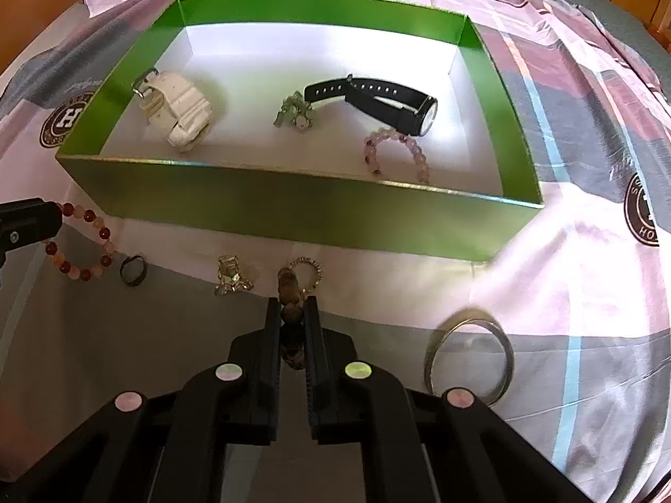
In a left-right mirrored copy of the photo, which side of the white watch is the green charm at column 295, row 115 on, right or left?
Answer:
left
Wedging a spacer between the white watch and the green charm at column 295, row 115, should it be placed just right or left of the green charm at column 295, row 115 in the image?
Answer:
left
